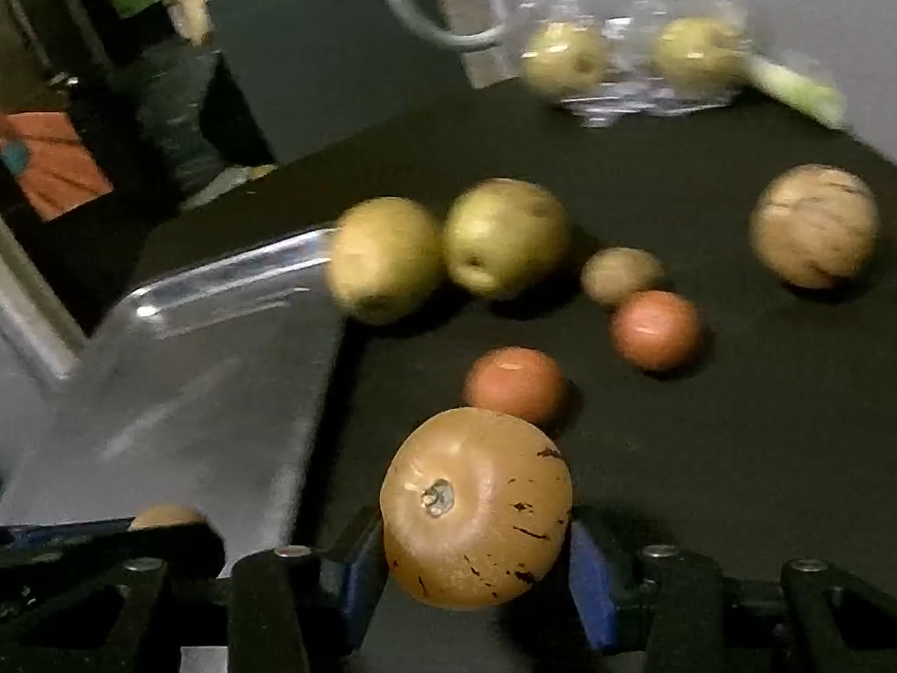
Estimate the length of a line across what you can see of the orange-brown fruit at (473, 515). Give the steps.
Actual span ~ 4.2 cm
Edges: (451, 609), (497, 413)
Span in pixels = sqrt((497 - 451)**2 + (609 - 413)**2) = 201 px
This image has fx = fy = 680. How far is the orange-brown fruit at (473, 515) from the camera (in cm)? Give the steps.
Distance from the camera = focal length * actual span / span in pixels = 680 * 4.2 / 201 = 14.2 cm
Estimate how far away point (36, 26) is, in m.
1.207
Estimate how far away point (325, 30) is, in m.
1.059
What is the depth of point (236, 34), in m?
1.019
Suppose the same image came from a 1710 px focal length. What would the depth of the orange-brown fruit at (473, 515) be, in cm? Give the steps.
Distance from the camera = focal length * actual span / span in pixels = 1710 * 4.2 / 201 = 35.7 cm
